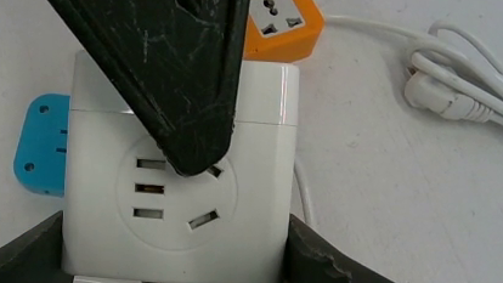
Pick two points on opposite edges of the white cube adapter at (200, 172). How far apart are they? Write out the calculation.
Physical size ≈ 5.6 cm
Endpoints: (67, 164), (292, 178)
Apparent size = √((292 − 67)² + (178 − 164)²) = 225 px
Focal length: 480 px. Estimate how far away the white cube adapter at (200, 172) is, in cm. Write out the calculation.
Distance = focal length × physical size ÷ apparent size = 480 × 5.6 ÷ 225 = 11.9 cm
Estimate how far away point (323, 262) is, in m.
0.102
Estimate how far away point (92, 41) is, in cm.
9.6
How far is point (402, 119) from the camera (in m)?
0.341
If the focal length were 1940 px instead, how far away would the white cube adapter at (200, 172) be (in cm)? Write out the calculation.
Distance = focal length × physical size ÷ apparent size = 1940 × 5.6 ÷ 225 = 48.3 cm
